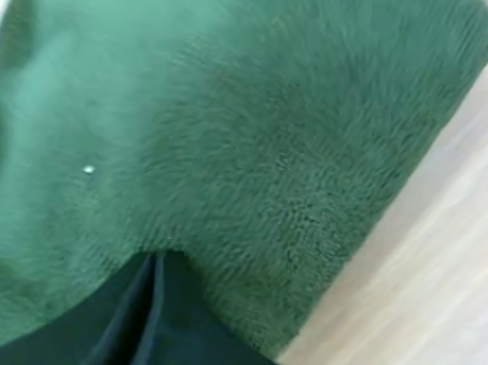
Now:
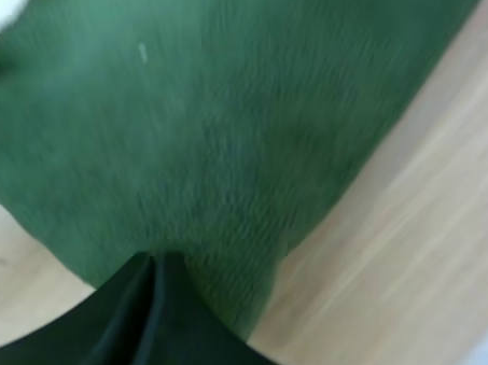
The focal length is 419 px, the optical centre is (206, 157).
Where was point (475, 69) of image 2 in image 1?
[417, 217]
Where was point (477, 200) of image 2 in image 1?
[413, 358]
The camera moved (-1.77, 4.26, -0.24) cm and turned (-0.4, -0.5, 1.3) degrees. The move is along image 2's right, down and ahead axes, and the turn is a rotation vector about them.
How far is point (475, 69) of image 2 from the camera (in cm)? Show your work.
In image 1: (417, 217)
Lens distortion: small
Without the rotation = (417, 217) rotated by (0.4, 0.5, -1.3) degrees = (423, 209)
Shift in y = 209 - 69 = 140 px
Pixels from centre = 209 - 157 = 52 px
Depth = (focal length * move down - pixels from centre * move ahead) / shift = (419 * 4.26 - 52 * (-0.24)) / 140 = (1784.94 - (-12.48)) / 140 = 1797.42 / 140 = 12.8 cm
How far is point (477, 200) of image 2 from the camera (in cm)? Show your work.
In image 1: (413, 358)
Lens distortion: small
Without the rotation = (413, 358) rotated by (0.4, 0.5, -1.3) degrees = (421, 351)
Shift in y = 351 - 200 = 151 px
Pixels from centre = 351 - 157 = 194 px
Depth = (focal length * move down - pixels from centre * move ahead) / shift = (419 * 4.26 - 194 * (-0.24)) / 151 = (1784.94 - (-46.56)) / 151 = 1831.5 / 151 = 12.1 cm
